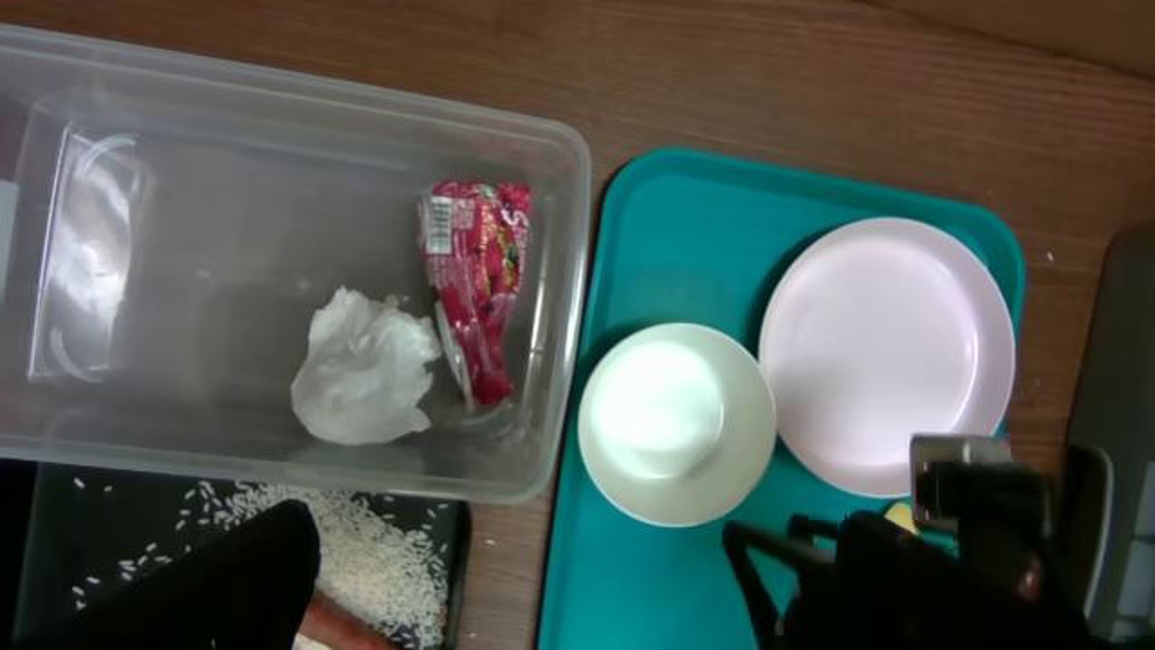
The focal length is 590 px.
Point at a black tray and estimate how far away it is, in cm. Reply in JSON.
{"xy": [107, 542], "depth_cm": 35.6}
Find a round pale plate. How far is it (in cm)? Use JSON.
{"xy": [883, 352], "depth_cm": 41.2}
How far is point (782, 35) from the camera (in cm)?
40.9
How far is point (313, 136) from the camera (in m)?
0.336
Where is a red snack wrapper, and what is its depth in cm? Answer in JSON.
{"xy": [479, 271], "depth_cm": 36.1}
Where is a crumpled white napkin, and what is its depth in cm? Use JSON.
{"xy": [369, 369], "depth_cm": 31.9}
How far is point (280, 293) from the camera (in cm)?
36.6
